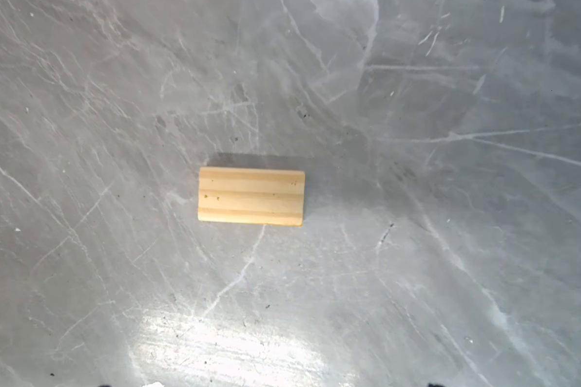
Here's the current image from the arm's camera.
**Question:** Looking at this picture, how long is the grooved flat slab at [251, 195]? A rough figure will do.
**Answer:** 2 inches

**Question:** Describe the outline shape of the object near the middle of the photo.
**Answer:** rectangular

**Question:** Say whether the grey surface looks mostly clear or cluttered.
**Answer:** mostly clear

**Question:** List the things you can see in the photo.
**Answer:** A small yellowish grooved block lies on a grey marbled surface.

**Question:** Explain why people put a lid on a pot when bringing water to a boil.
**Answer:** The lid traps heat and steam, so the water boils sooner.

